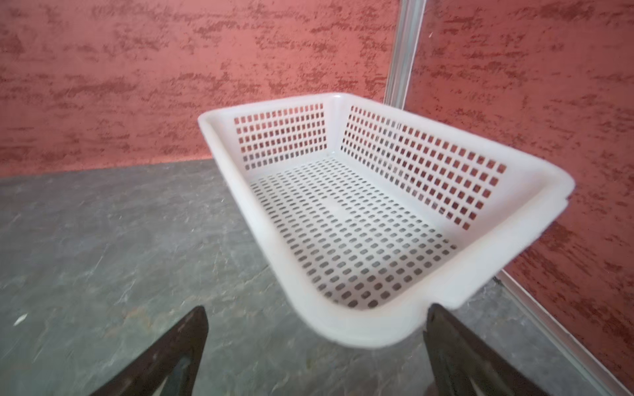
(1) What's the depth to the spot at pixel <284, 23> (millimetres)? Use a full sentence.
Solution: The spot at pixel <284, 23> appears at a camera distance of 380 millimetres.
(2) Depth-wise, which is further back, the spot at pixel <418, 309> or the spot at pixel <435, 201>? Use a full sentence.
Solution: Checking the spot at pixel <418, 309> against the spot at pixel <435, 201>, the farther from the camera turns out to be the spot at pixel <435, 201>.
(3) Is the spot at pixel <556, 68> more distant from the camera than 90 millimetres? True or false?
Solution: True
